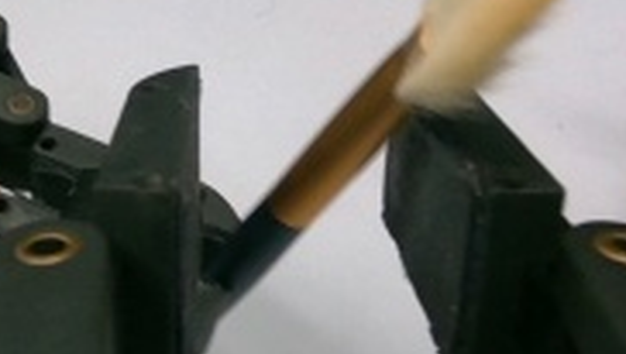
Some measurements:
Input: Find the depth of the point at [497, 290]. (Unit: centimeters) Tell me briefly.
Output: I'd say 7.6 centimeters.
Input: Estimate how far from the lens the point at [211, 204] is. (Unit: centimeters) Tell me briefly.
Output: About 12.6 centimeters.
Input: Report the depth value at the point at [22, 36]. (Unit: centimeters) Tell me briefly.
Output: Depth: 44.0 centimeters.
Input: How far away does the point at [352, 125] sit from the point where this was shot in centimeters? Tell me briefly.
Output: Estimated at 9.0 centimeters.
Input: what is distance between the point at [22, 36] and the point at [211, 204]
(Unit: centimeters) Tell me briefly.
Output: Roughly 36.5 centimeters.
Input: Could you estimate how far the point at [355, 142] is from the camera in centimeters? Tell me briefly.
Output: Looks like 9.0 centimeters.
